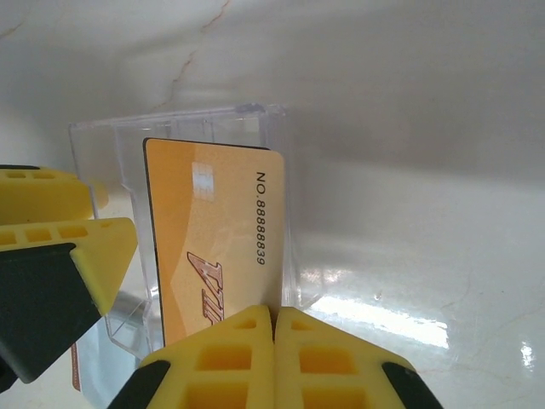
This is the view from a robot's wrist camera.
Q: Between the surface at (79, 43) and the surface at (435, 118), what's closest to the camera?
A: The surface at (435, 118).
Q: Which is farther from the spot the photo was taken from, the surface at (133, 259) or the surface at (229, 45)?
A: The surface at (133, 259).
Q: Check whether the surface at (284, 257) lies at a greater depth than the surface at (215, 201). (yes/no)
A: Yes.
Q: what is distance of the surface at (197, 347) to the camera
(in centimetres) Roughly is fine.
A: 7 centimeters.
